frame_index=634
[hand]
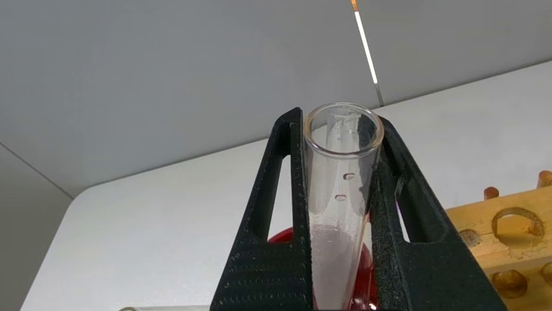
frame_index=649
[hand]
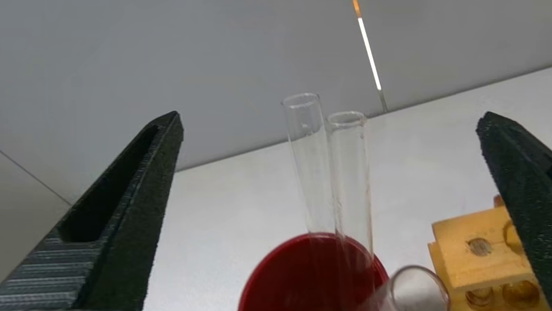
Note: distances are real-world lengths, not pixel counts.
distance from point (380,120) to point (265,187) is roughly 13.3cm
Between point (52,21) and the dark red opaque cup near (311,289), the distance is 30.2cm.
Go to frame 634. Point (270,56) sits 35.7cm from the camera.
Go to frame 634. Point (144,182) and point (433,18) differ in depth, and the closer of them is point (433,18).
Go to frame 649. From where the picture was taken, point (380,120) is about 38.3cm away.
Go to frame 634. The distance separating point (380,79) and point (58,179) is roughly 41.3cm.
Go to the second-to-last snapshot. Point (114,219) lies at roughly 44.8cm from the camera.
